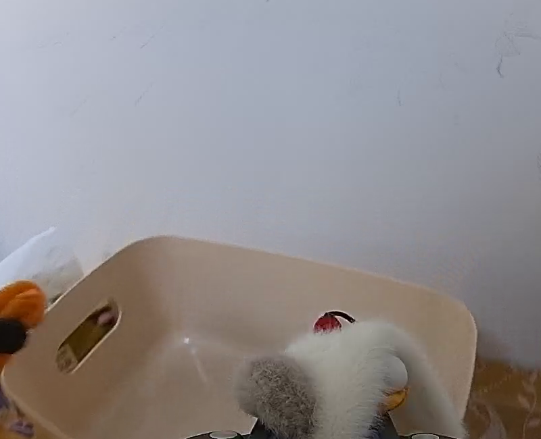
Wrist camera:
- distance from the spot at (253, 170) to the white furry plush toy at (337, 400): 312 mm
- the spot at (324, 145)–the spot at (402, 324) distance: 143 mm
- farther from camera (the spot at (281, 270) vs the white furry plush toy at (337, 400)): the spot at (281, 270)
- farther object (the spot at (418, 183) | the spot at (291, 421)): the spot at (418, 183)
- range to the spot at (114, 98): 423 mm
